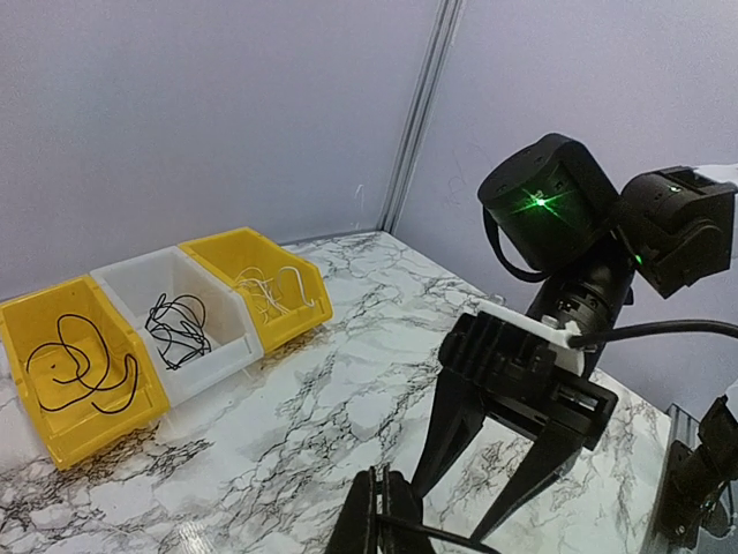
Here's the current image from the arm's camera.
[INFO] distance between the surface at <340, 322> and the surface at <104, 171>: 0.393 m
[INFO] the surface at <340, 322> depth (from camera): 0.533 m
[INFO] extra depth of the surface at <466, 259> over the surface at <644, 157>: 0.288 m
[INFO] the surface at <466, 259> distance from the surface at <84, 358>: 0.703 m
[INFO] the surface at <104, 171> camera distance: 0.422 m
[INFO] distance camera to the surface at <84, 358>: 0.338 m
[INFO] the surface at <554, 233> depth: 0.200 m
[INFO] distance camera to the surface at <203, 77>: 0.457 m
